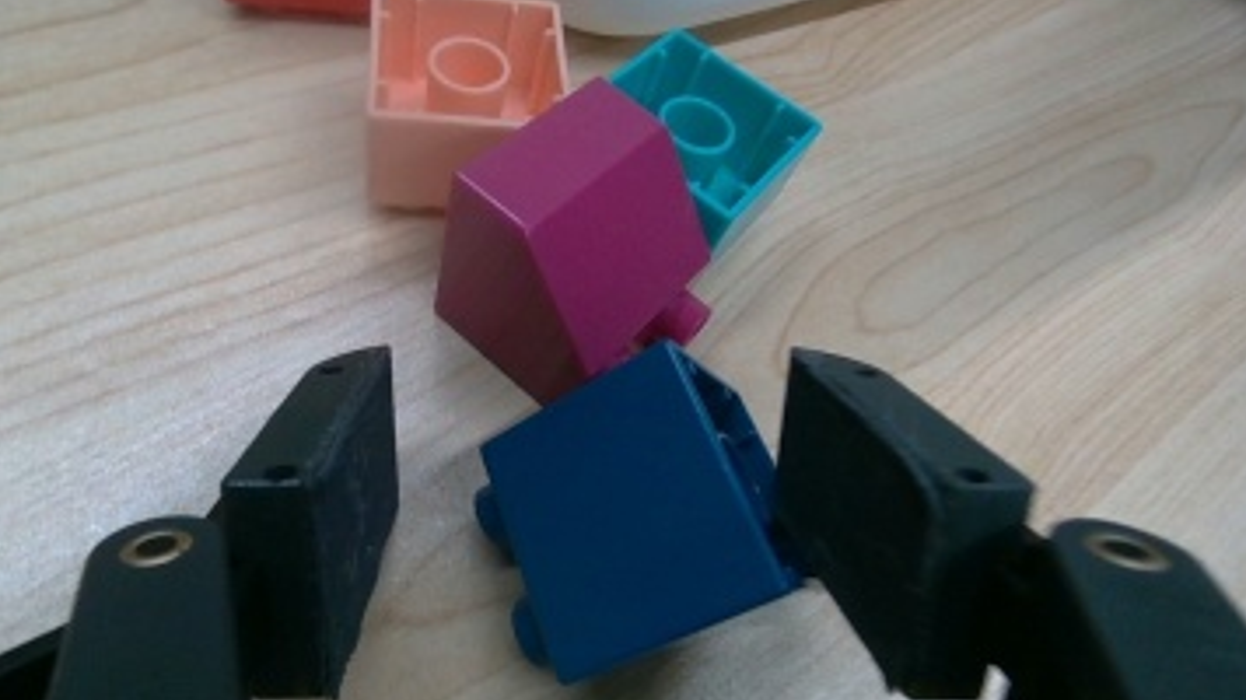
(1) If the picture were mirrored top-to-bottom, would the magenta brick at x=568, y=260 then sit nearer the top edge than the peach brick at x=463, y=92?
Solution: yes
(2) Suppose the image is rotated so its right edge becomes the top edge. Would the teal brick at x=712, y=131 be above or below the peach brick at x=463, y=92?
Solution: above
